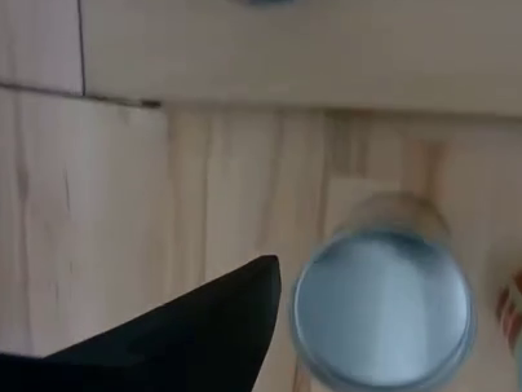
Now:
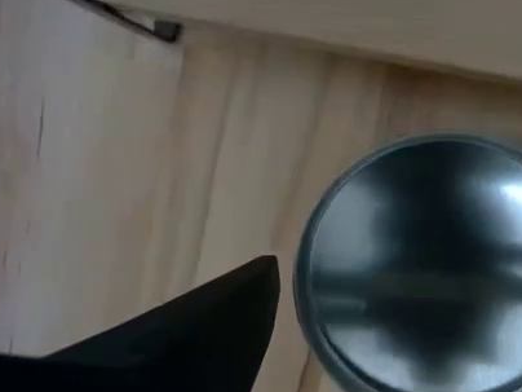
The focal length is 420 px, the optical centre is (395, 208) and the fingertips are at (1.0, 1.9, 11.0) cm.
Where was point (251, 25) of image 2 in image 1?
[215, 100]
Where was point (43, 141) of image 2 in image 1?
[71, 199]
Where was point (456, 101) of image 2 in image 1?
[383, 126]
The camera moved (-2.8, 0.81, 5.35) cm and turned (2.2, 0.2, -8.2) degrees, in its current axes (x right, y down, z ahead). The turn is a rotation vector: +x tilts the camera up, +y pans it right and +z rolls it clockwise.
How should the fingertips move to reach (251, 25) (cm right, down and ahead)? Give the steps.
In image 1: (215, 100)
Lens distortion: small
Corrected for the turn = (215, 100) rotated by (-2.2, -0.2, 8.2) degrees = (231, 92)
Shift in y = 92 − 25 = 67 px
Pixels from centre = 92 − 208 = -116 px
Depth = (focal length × move down − pixels from centre × move ahead) / shift = (420 × 0.81 − (-116) × 5.35) / 67 = (340.2 − (-620.6)) / 67 = 960.8 / 67 = 14.3 cm
Right of the camera = (x − centre x) × depth / focal length = (251 − 395) × 14.3 / 420 = -4.9 cm
Down from the camera = (y − centre y) × depth / focal length = (25 − 208) × 14.3 / 420 = -6.2 cm
From the fingertips = (right, down, depth) − fingertips = (-4.9, -6.2, 14.3) − (1.0, 1.9, 11.0) = (-5.9, -8.1, 3.3) cm
Between the fingers? no
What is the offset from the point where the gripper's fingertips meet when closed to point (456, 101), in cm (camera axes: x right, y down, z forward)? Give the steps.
In image 1: (383, 126)
Lens distortion: small
Corrected for the turn = (383, 126) rotated by (-2.2, -0.2, 8.2) degrees = (392, 142)
Shift in x = 392 − 456 = -64 px
Pixels from centre = 392 − 395 = -3 px
Depth = (focal length × move right − pixels from centre × move ahead) / shift = (420 × (-2.8) − (-3) × 5.35) / (-64) = (-1176 − (-16.05)) / (-64) = -1159.95 / (-64) = 18.1 cm
Right of the camera = (x − centre x) × depth / focal length = (456 − 395) × 18.1 / 420 = 2.6 cm
Down from the camera = (y − centre y) × depth / focal length = (101 − 208) × 18.1 / 420 = -4.6 cm
From the fingertips = (right, down, depth) − fingertips = (2.6, -4.6, 18.1) − (1.0, 1.9, 11.0) = (1.6, -6.5, 7.1) cm
Between the fingers? no
